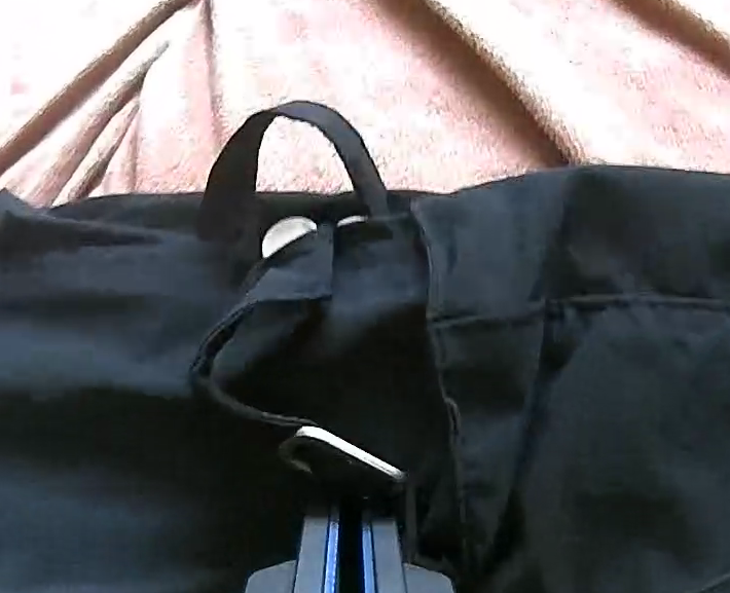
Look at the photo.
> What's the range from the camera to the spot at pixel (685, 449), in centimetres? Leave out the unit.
10.9
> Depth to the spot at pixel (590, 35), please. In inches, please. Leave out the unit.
6.6
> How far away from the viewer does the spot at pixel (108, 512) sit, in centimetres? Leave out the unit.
13.1
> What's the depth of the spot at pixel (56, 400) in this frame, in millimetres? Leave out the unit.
138
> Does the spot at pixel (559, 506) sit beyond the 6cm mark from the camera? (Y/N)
Y
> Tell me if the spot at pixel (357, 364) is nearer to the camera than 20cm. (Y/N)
Y
